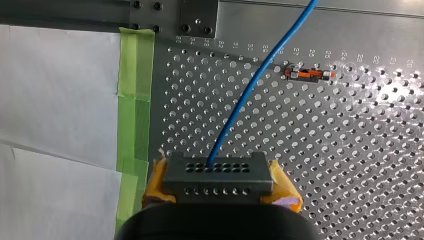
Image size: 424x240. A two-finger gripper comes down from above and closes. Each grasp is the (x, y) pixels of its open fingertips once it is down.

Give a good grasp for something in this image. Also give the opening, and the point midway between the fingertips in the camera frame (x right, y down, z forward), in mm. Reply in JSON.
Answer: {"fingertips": [[305, 90], [311, 56]], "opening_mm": 29, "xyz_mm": [85, -49, 268]}

